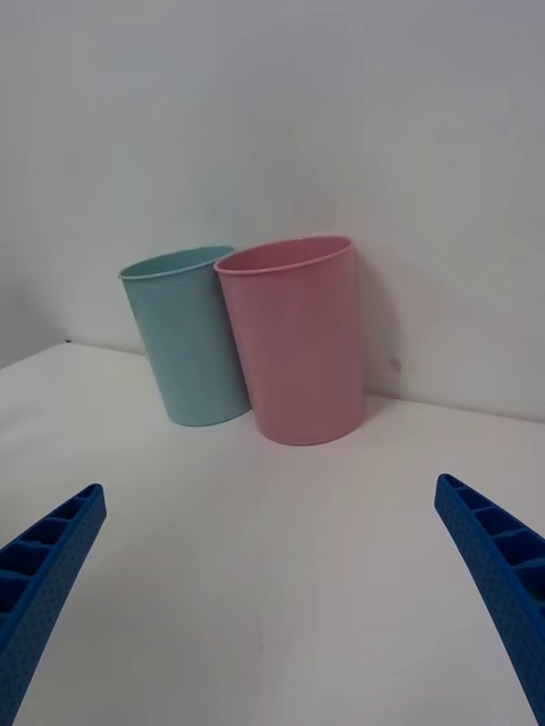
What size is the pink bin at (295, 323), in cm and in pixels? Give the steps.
Physical size ≈ 26.5 cm
Opposite edges: (280, 241), (332, 439)
Apparent size = √((332 − 280)² + (439 − 241)²) = 205 px
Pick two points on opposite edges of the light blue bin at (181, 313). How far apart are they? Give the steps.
Physical size ≈ 26.4 cm
Opposite edges: (174, 253), (193, 425)
Apparent size = √((193 − 174)² + (425 − 253)²) = 173 px
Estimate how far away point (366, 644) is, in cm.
31.3
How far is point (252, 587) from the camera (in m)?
0.374
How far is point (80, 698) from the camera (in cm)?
31.4
